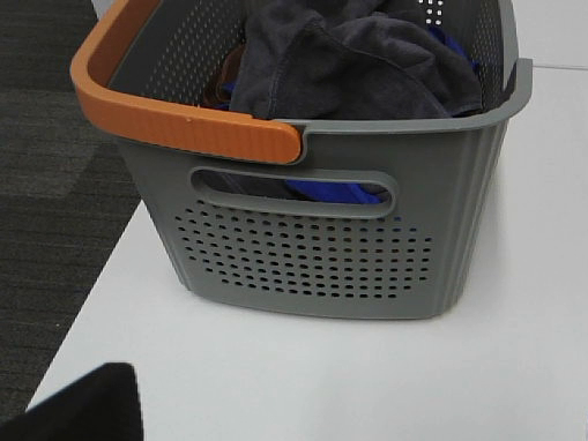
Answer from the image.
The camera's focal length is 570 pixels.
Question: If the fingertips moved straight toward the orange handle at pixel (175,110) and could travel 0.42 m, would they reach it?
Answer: Yes.

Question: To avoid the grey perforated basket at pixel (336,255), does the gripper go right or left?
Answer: right

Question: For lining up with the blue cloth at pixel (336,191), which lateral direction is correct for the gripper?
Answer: left

